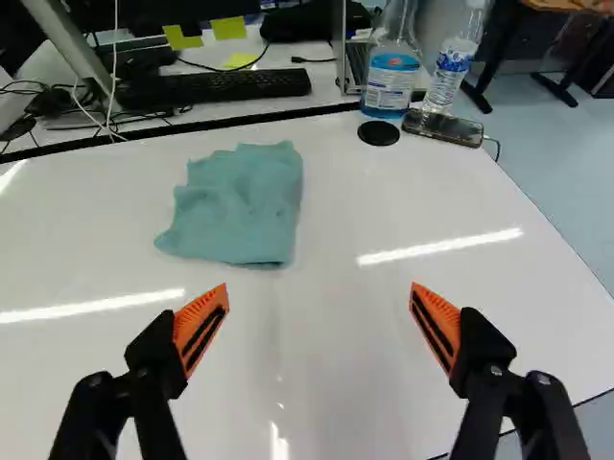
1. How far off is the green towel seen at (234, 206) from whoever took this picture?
The depth is 13.9 in.
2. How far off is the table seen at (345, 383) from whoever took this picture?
The depth is 9.7 in.
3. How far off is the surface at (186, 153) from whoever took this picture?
The depth is 17.9 in.
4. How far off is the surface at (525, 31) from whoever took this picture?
The depth is 65.4 in.
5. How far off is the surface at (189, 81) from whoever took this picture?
The depth is 21.7 in.
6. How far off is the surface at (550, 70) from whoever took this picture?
The depth is 89.0 in.
